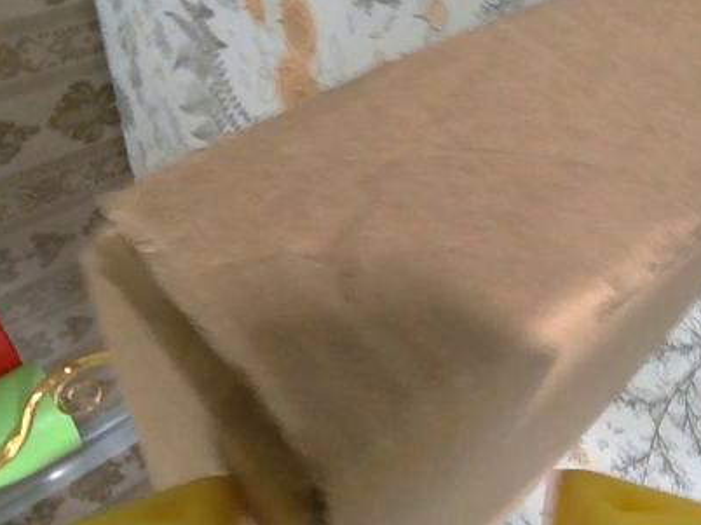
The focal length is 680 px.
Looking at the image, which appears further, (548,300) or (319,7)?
(319,7)

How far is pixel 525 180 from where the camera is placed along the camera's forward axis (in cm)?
10.6

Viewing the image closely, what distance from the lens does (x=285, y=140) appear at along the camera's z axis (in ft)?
0.35

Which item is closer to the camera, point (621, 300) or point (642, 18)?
point (621, 300)

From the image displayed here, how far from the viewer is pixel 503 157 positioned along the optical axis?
4.27 inches

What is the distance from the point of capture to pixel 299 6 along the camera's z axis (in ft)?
1.04

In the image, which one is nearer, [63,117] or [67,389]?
[67,389]

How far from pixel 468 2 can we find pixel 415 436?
0.627 ft

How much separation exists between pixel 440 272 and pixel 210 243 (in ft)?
0.10

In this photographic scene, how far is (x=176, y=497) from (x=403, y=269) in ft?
0.13

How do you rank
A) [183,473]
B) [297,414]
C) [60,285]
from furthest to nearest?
[60,285], [183,473], [297,414]

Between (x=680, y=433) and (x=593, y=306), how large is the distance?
183 mm

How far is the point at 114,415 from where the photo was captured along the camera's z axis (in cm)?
94.8

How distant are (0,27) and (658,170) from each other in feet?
1.79

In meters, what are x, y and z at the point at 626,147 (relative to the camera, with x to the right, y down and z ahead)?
(0.047, -0.020, 0.114)

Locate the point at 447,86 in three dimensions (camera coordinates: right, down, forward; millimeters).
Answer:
(17, -31, 118)

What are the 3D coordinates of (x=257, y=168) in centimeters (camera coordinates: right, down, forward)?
(-1.4, -1.4, 10.2)

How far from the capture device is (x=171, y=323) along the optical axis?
89mm

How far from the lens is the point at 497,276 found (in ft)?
0.31

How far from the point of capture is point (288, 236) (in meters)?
0.09

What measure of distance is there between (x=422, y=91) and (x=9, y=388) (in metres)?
0.50

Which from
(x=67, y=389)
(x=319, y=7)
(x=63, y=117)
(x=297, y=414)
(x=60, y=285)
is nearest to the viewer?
(x=297, y=414)

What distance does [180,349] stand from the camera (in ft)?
0.29
